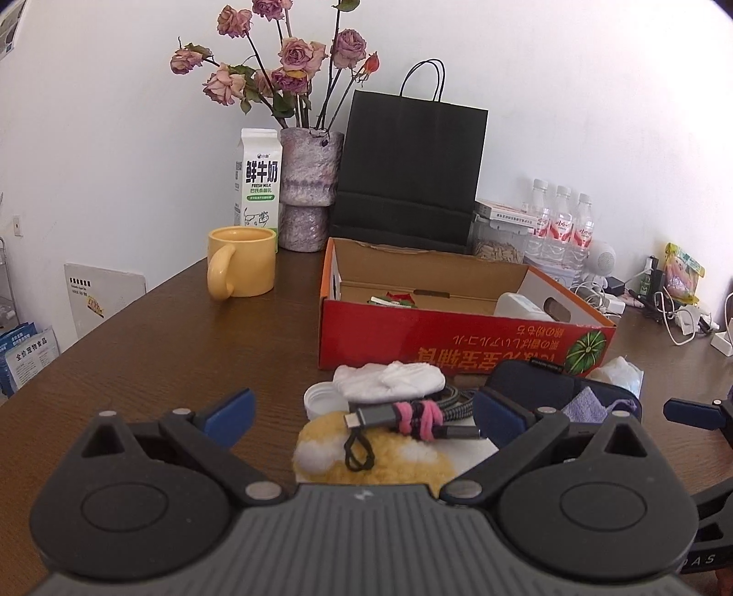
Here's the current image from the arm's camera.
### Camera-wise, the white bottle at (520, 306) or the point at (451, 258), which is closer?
the white bottle at (520, 306)

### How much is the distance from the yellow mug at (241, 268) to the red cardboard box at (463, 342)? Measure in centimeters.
about 28.4 centimeters

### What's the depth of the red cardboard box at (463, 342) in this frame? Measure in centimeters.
about 30.3 centimeters

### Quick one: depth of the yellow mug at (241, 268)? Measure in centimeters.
about 41.6 centimeters

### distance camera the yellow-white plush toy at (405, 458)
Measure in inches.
about 6.0 inches

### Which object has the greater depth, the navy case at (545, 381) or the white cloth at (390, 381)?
the navy case

